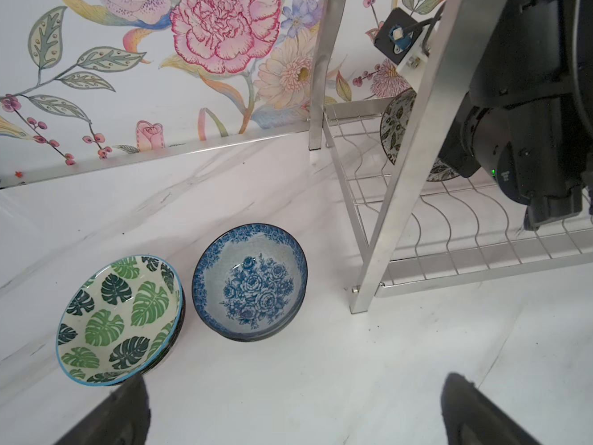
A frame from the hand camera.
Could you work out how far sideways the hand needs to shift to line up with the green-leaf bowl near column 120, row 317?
Left: 19.4 centimeters.
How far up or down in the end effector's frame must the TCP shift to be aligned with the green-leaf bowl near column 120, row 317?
Down: 15.1 centimeters.
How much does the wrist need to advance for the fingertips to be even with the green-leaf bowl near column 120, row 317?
About 19.0 centimeters.
